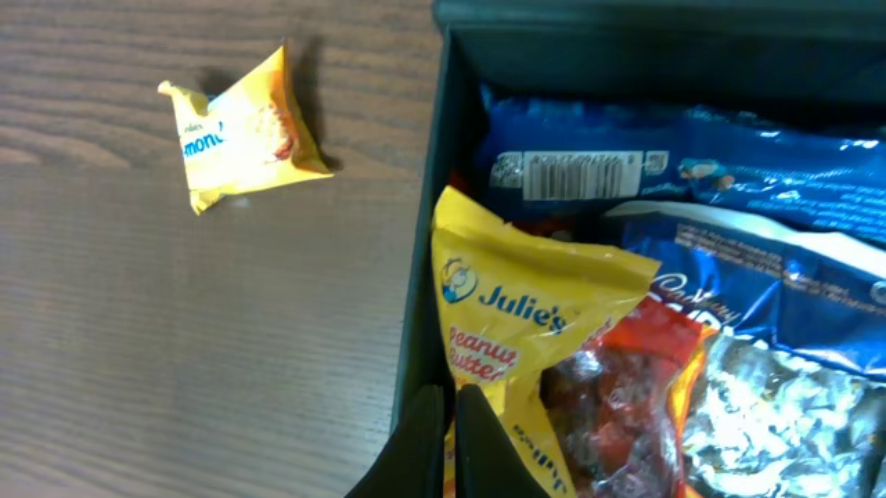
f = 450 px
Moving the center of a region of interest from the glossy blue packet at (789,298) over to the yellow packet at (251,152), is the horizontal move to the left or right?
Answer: Left.
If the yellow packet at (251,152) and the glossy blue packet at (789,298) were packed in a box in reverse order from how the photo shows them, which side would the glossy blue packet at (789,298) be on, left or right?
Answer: Left.
